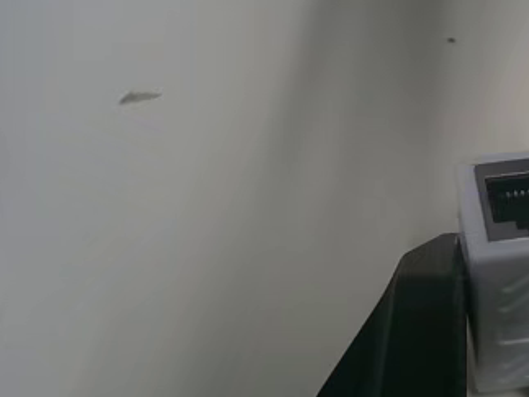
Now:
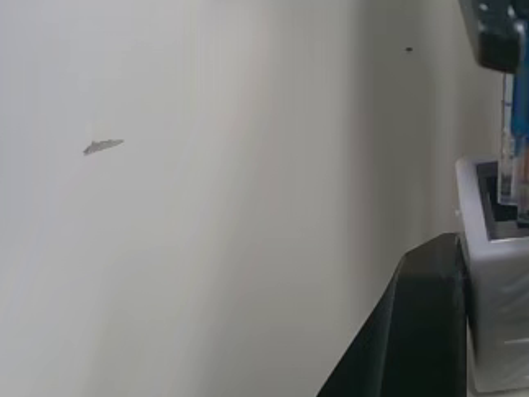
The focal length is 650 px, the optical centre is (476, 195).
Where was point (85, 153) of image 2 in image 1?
[121, 103]
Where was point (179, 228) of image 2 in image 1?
[198, 189]
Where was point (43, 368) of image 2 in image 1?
[50, 310]
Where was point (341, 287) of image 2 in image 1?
[352, 268]
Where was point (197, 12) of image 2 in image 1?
out of view
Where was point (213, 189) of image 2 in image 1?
[236, 155]
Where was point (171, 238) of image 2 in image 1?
[189, 198]
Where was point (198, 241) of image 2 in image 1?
[216, 205]
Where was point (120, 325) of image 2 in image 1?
[130, 278]
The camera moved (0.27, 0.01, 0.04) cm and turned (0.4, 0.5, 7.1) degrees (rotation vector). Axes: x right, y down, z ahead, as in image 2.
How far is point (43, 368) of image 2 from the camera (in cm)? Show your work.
In image 1: (50, 310)
Lens distortion: too large to triangulate
Depth ≈ 10.7 cm
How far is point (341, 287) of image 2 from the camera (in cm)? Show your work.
In image 1: (352, 268)
Lens distortion: small
Corrected for the turn = (352, 268) rotated by (-0.4, -0.5, -7.1) degrees = (356, 288)
Disparity in x = 356 - 341 = 15 px
Pixels from centre = 356 - 476 = -120 px
Depth = (focal length · move right - pixels from centre · move ahead) / disparity = (650 · 0.27 - (-120) · 0.04) / 15 = (175.5 - (-4.8)) / 15 = 180.3 / 15 = 12.0 cm
